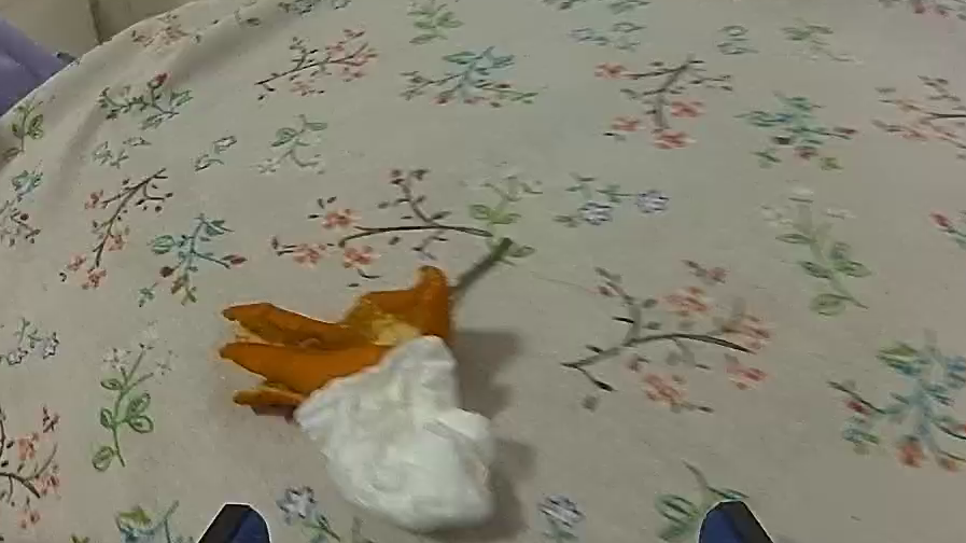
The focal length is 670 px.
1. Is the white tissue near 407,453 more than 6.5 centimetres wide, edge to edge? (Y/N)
N
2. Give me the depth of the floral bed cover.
17.6 centimetres
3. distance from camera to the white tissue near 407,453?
14.1 centimetres
